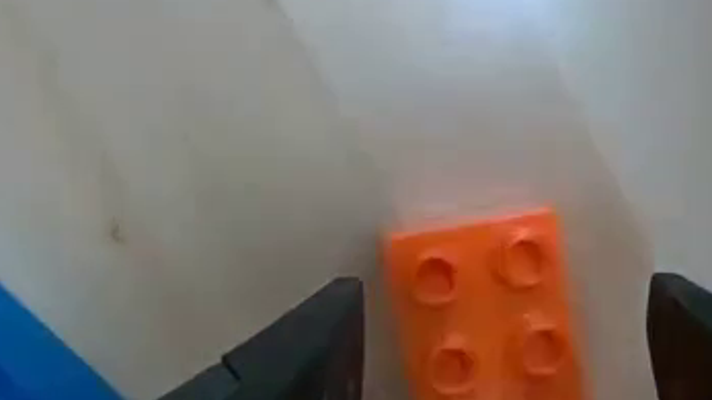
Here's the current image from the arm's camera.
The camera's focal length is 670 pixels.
the spot at pixel (243, 161) depth (m): 0.14
the spot at pixel (218, 228) depth (from camera) (m): 0.14
the spot at pixel (171, 290) camera distance (m): 0.14
the spot at pixel (156, 234) to the spot at pixel (610, 282) straight line (m): 0.10
